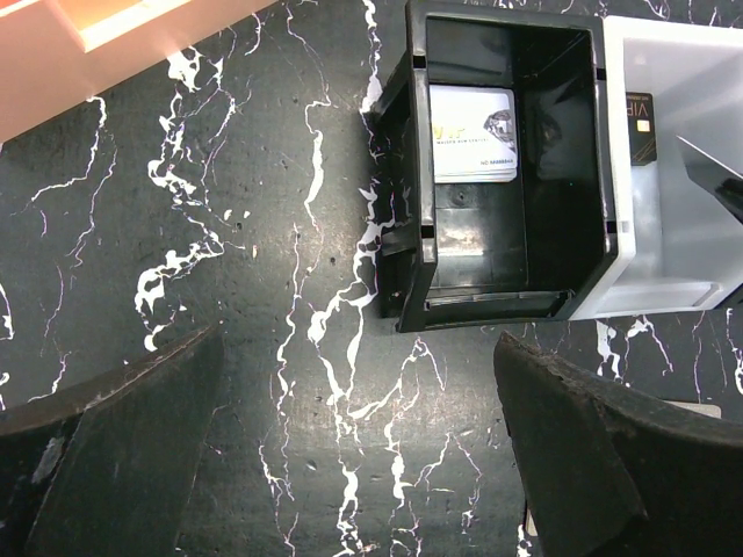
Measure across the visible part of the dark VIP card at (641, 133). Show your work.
Actual size ≈ 5.4 cm
Edge pixels: (639, 93), (644, 164)
Size in the image = √((644 − 639)² + (164 − 93)²) = 71 px
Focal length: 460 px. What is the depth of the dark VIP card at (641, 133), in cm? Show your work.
Depth = focal length × actual size / size in the image = 460 × 5.4 / 71 = 35.0 cm
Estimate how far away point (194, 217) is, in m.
0.285
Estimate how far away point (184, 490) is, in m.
0.118
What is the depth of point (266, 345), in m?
0.292
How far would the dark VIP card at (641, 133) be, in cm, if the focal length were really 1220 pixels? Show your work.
Depth = focal length × actual size / size in the image = 1220 × 5.4 / 71 = 92.8 cm
